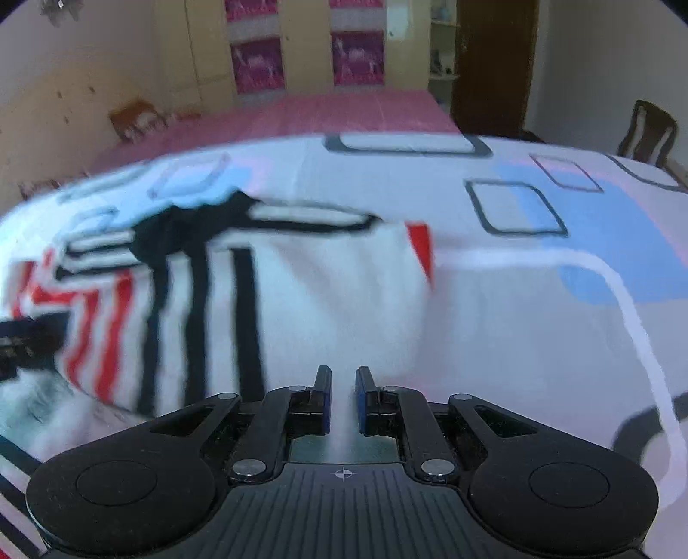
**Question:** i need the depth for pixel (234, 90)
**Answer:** ~76.8 inches

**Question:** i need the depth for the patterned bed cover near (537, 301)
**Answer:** ~8.4 inches

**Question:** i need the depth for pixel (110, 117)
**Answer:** ~49.8 inches

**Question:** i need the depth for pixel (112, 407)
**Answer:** ~6.4 inches

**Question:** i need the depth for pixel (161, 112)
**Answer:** ~61.2 inches

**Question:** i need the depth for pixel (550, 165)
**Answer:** ~15.0 inches

